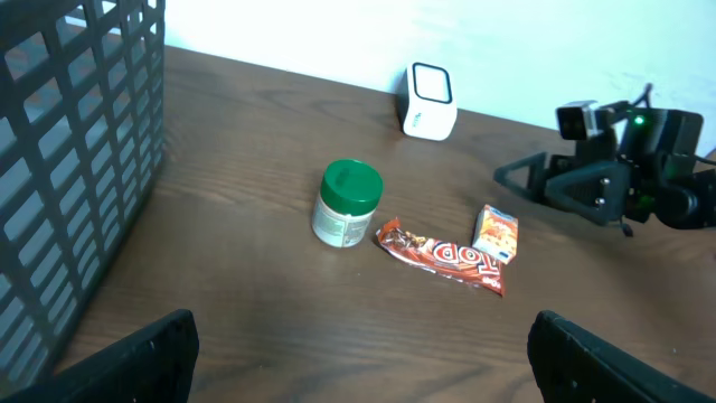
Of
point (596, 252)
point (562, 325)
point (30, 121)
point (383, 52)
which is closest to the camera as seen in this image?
point (562, 325)

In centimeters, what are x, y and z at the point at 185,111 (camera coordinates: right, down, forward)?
(-24.9, -12.9, 51.1)

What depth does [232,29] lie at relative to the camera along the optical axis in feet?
1.990

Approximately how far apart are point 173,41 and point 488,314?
648 millimetres

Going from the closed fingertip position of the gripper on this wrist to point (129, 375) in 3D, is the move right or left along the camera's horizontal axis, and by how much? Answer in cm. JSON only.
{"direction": "left", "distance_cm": 4.5}

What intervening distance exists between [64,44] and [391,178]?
15.95 inches

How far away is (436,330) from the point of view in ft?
1.275

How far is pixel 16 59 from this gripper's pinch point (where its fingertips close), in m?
0.195

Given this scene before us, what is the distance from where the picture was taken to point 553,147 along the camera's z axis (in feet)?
2.420

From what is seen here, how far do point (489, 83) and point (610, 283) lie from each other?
41.0 centimetres

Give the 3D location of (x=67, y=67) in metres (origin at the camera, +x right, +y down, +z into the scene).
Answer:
(-0.152, -0.069, 0.185)

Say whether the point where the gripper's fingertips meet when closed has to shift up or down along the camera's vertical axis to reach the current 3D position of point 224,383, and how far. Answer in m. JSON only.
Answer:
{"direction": "down", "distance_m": 0.117}

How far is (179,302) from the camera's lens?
33.4 centimetres

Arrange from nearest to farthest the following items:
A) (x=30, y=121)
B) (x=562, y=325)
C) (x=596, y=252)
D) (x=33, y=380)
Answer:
(x=562, y=325)
(x=30, y=121)
(x=33, y=380)
(x=596, y=252)

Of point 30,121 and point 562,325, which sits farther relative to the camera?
point 30,121

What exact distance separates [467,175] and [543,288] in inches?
8.18

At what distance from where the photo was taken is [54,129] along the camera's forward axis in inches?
7.70

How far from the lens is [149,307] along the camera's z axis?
0.324m

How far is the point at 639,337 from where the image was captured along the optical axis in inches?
18.05

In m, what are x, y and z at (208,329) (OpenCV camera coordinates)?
(-0.138, 0.115, 0.326)

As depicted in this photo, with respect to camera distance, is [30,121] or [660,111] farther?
[660,111]

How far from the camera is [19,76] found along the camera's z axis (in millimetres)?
160

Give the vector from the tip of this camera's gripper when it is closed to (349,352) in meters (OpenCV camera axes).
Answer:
(-0.011, 0.110, 0.253)

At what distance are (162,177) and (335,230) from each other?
0.213 meters

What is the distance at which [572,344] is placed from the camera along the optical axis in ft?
0.241

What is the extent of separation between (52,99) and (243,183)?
0.265 meters

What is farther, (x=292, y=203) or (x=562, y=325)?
(x=292, y=203)
